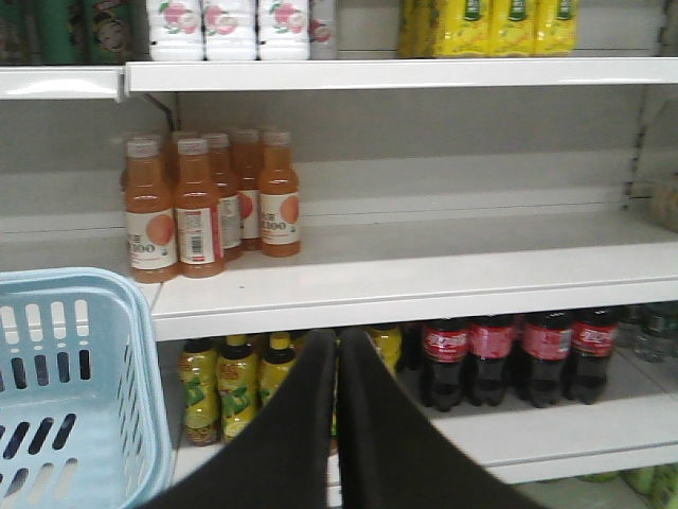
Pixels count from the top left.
1. Along the approach direction, how far must the gripper still advance to reach the basket seen at 86,435, in centimetres? Format: JSON
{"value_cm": 25.2}
2. what's the side-to-side gap from the fingers to the basket seen at 86,435
In centimetres, please. Format: JSON Count right as positive.
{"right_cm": -20.5}
